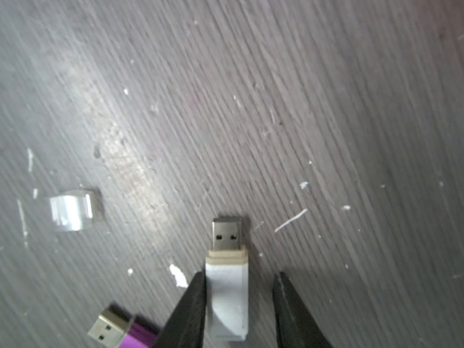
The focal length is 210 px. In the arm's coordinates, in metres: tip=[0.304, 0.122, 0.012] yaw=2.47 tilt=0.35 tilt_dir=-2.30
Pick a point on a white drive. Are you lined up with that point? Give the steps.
White drive: at (227, 294)
Spot straight below the gripper: (245, 282)
Gap right in the picture ≈ -0.008 m
Gap up in the picture ≈ 0.000 m
Picture right, in the arm's axes = (cos(yaw), sin(yaw)) = (cos(2.47), sin(2.47)) = (-0.783, 0.622)
Picture up, in the arm's axes = (-sin(yaw), cos(yaw)) = (-0.622, -0.783)
Move = gap right × picture right + gap up × picture up = -0.008 × (-0.783, 0.622) + 0.000 × (-0.622, -0.783) = (0.006, -0.005) m
Target = tip + move = (0.304, 0.122) + (0.006, -0.005) = (0.310, 0.117) m
Length of the move = √(0.006² + (-0.005)²) = 0.008 m
Lined up (within 0.02 m)? 0.008 < 0.02, so yes
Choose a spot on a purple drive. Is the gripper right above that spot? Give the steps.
Purple drive: at (137, 333)
Spot straight below the gripper: (245, 282)
Gap right in the picture ≈ -0.050 m
Gap up in the picture ≈ -0.023 m
Picture right, in the arm's axes = (cos(yaw), sin(yaw)) = (cos(2.47), sin(2.47)) = (-0.783, 0.622)
Picture up, in the arm's axes = (-sin(yaw), cos(yaw)) = (-0.622, -0.783)
Move = gap right × picture right + gap up × picture up = -0.050 × (-0.783, 0.622) + (-0.023) × (-0.622, -0.783) = (0.053, -0.013) m
Target = tip + move = (0.304, 0.122) + (0.053, -0.013) = (0.357, 0.109) m
Length of the move = √(0.053² + (-0.013)²) = 0.055 m
Lined up (within 0.02 m)? 0.055 ≥ 0.02, so no
